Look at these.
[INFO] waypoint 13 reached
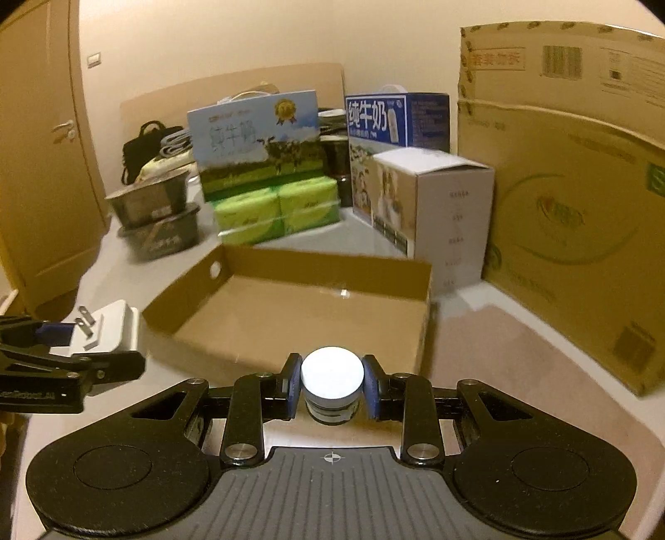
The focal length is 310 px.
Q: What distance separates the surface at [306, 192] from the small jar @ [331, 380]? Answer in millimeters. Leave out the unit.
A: 549
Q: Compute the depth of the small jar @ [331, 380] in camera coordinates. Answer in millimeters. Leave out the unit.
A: 123
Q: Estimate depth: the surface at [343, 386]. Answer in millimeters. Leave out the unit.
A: 120
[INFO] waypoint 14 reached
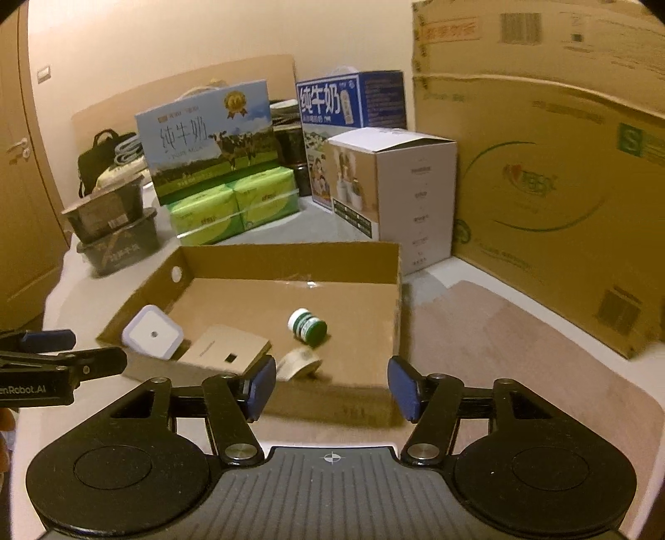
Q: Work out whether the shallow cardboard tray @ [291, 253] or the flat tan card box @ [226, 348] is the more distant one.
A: shallow cardboard tray
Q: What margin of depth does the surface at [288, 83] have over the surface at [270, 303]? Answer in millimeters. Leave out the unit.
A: 1175
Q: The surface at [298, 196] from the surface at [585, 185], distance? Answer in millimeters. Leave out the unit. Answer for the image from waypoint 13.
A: 514
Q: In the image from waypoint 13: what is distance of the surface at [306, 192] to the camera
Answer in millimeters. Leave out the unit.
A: 617
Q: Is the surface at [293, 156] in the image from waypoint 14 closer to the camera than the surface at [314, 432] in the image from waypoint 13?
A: No.
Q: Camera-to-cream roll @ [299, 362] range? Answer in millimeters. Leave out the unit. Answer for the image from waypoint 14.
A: 259
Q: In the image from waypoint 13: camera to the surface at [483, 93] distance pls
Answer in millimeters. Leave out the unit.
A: 332
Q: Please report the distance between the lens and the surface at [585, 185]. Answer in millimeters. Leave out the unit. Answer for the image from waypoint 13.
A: 244
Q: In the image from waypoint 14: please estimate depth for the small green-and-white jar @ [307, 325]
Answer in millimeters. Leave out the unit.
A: 332
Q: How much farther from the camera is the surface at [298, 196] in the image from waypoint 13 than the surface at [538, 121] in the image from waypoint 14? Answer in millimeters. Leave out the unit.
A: 368
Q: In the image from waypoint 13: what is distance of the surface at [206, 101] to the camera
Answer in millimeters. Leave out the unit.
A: 1355
